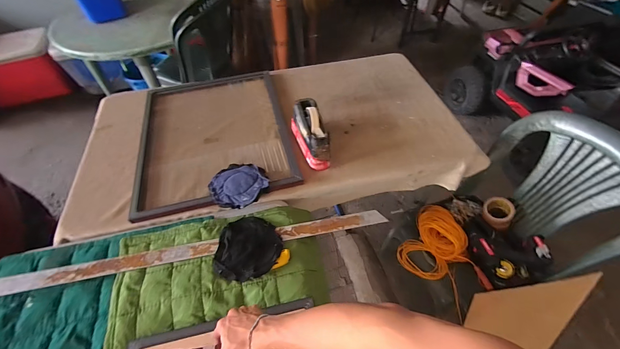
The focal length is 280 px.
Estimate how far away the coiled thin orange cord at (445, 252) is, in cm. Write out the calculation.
Edge pixels: (417, 215), (493, 289)
Physical size ≈ 38.0 cm
Size in the image = √((493 − 417)² + (289 − 215)²) = 106 px
Distance = focal length × physical size / size in the image = 280 × 38.0 / 106 = 100.4 cm
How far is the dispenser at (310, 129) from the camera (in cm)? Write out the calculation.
Edge pixels: (297, 100), (324, 170)
Physical size ≈ 22.5 cm
Size in the image = √((324 − 297)² + (170 − 100)²) = 75 px
Distance = focal length × physical size / size in the image = 280 × 22.5 / 75 = 84.0 cm
